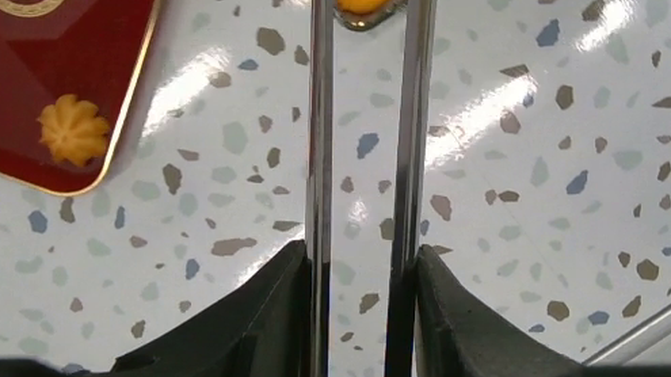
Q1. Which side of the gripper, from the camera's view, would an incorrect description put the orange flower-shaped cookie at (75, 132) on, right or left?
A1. Right

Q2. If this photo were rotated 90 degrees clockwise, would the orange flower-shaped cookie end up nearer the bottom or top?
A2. Top

